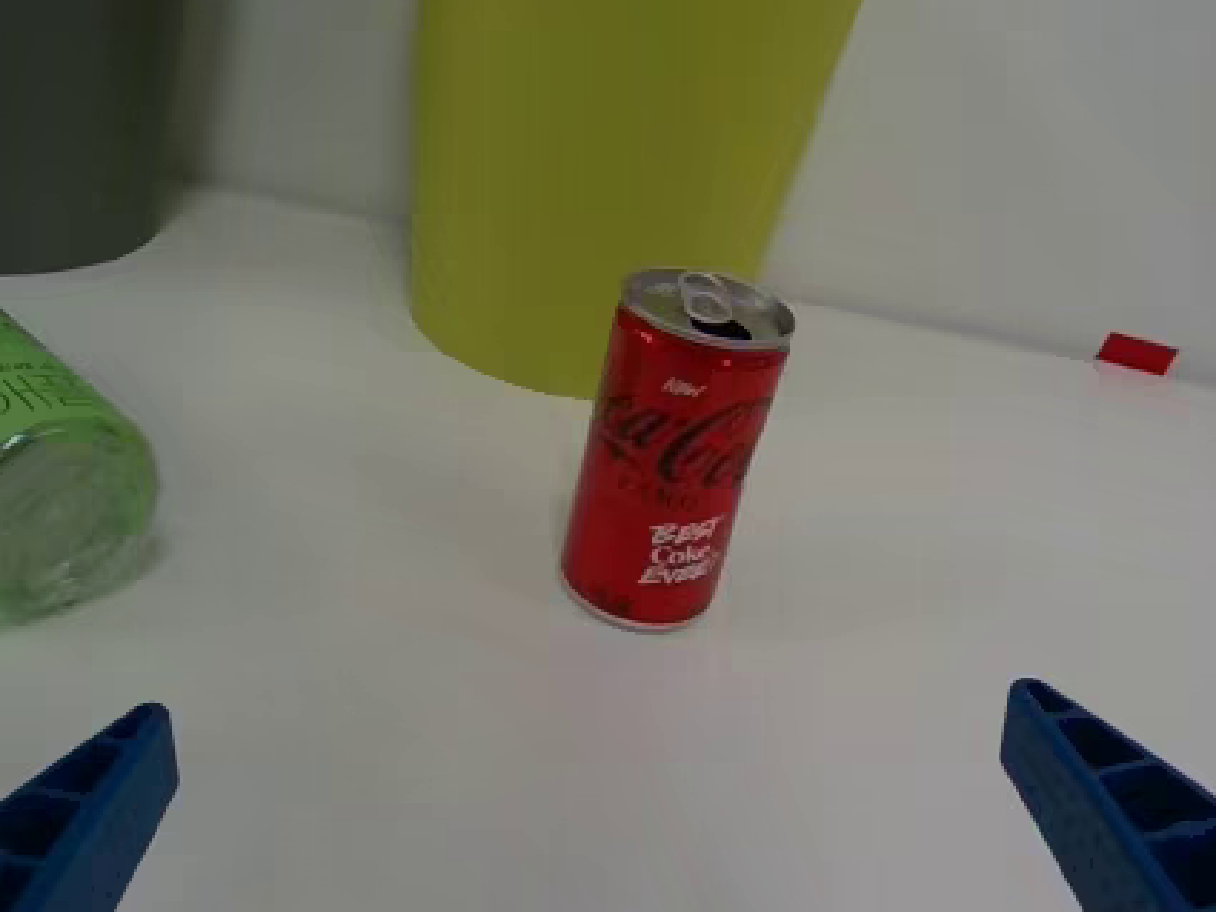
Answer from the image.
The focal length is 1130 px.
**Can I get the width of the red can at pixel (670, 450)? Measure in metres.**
0.050

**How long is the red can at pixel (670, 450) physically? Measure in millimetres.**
112

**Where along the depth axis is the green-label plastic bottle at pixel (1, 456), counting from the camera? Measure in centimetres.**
27.6

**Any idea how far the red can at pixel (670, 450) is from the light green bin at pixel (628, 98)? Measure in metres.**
0.159

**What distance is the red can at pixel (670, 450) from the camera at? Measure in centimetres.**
32.2

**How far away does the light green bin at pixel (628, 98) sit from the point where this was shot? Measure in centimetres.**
41.8

